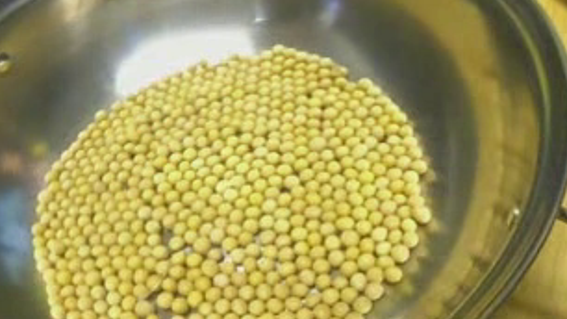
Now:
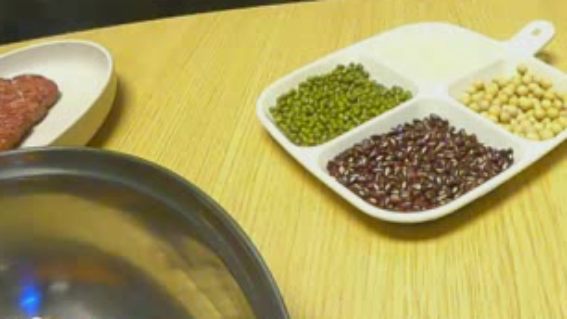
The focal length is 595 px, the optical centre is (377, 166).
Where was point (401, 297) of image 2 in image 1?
out of view
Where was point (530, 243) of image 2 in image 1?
out of view
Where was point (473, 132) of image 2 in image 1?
out of view
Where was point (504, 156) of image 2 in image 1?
out of view
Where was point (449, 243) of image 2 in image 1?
out of view
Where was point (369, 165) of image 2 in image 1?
out of view
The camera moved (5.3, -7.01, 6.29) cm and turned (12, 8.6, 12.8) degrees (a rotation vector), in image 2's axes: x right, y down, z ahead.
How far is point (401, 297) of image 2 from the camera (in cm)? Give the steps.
Same point in image 1: out of view, so can't triangulate
Depth by eye ~ 23.2 cm
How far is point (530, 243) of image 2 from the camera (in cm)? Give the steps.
Same point in image 1: out of view, so can't triangulate
Depth by eye ~ 24.7 cm
